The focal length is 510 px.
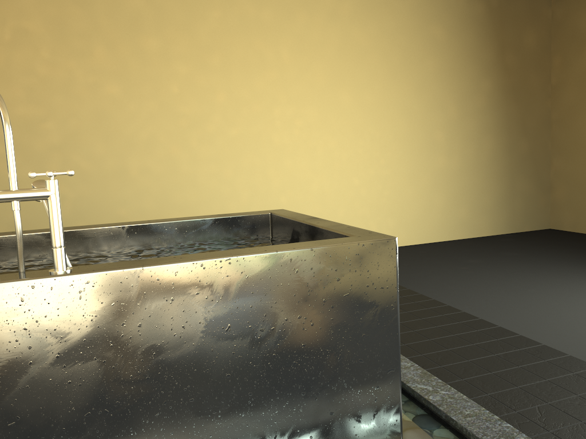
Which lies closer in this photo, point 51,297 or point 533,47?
point 51,297

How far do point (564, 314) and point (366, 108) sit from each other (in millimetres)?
2839

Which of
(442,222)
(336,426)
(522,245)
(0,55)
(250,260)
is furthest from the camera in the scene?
(442,222)

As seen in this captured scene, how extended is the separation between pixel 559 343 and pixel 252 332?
192 cm

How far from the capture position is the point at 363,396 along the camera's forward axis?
1.52m

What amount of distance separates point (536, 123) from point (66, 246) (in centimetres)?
549

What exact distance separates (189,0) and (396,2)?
210 cm

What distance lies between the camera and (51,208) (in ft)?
3.99

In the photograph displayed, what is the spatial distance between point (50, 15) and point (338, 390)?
3.99m

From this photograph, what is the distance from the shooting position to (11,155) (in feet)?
3.88

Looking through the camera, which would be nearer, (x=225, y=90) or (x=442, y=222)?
(x=225, y=90)

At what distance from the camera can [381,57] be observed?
5164 millimetres

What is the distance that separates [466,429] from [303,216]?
1000mm

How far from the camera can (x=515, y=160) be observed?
5855mm

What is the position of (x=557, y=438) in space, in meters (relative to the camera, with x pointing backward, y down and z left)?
(-1.74, 0.78, -0.91)

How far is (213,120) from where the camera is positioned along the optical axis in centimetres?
464

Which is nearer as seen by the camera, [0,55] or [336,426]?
[336,426]

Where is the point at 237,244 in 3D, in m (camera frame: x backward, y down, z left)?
(-2.22, 0.14, 0.24)

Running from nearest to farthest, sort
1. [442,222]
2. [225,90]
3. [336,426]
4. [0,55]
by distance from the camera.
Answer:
[336,426] → [0,55] → [225,90] → [442,222]

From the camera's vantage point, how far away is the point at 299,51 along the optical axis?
486 cm

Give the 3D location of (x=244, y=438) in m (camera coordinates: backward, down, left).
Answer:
(-1.40, 0.63, 0.13)

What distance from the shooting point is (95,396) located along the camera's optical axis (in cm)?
126

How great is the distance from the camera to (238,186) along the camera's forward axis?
478 cm
